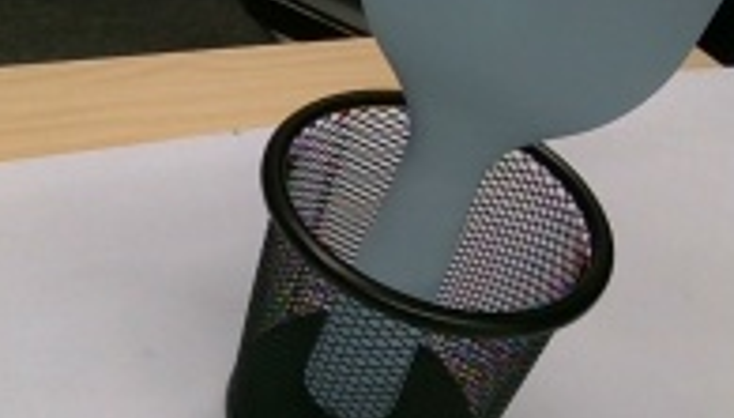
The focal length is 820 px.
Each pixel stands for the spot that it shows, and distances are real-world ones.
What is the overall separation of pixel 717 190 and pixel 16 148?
344 mm

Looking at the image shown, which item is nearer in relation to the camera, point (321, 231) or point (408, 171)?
point (408, 171)

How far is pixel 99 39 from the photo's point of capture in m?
1.59

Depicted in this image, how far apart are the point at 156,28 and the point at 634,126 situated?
4.513 ft

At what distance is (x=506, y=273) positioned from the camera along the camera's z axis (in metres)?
0.24

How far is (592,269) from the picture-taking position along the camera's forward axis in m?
0.20

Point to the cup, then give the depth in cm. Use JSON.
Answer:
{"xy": [419, 314], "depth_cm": 17.3}

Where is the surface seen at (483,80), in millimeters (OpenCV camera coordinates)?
(23, -26, 173)

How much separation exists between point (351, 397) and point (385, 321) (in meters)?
0.03

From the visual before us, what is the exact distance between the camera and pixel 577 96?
0.17m

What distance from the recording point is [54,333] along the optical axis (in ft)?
0.86

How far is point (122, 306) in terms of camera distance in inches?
10.99

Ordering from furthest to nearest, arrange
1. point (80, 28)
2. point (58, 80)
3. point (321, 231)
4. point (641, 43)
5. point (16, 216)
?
point (80, 28), point (58, 80), point (16, 216), point (321, 231), point (641, 43)

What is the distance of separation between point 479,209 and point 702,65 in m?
0.38

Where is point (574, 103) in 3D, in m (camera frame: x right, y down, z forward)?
(0.041, -0.021, 0.171)

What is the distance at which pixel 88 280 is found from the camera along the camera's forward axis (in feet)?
0.94

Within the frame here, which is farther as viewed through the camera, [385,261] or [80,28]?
[80,28]

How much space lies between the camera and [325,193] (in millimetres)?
247
